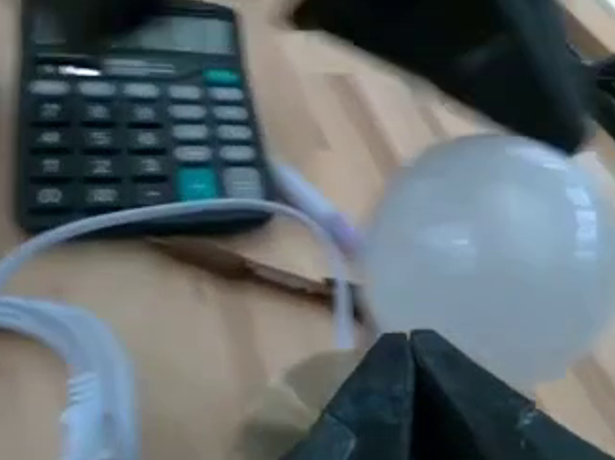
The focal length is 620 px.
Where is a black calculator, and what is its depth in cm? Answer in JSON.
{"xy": [137, 125], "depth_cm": 30.6}
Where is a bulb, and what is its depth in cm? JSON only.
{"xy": [453, 265], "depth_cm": 13.3}
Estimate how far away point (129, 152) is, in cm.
29.6
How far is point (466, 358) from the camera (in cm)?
9.2
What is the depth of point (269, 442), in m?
0.235
